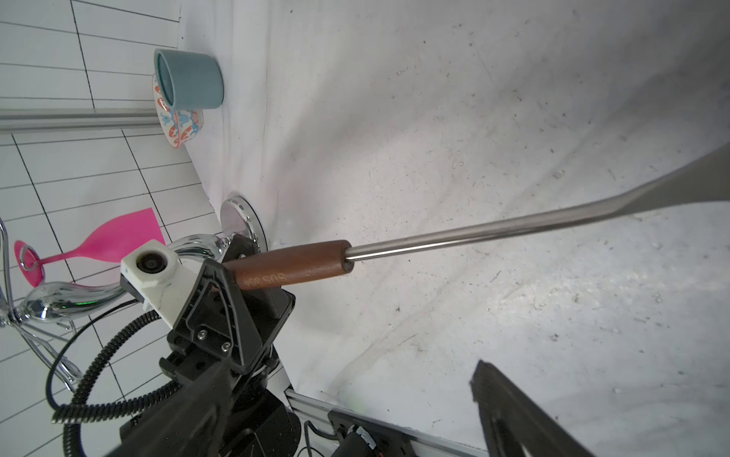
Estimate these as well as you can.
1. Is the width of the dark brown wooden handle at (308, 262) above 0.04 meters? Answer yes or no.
no
